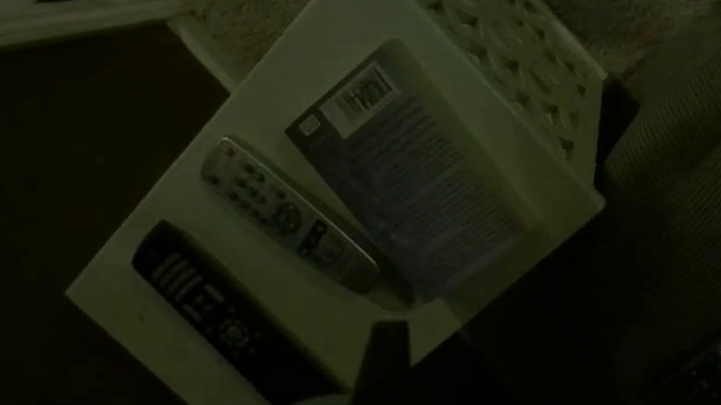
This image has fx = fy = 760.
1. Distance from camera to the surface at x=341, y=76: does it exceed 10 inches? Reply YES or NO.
YES
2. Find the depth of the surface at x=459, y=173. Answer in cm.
54.9 centimeters
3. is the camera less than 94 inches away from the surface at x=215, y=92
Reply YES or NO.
YES
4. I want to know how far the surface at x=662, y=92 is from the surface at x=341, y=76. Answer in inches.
13.2 inches
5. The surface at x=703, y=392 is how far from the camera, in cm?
60.8 centimeters
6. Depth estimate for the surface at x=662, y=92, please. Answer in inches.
28.2 inches
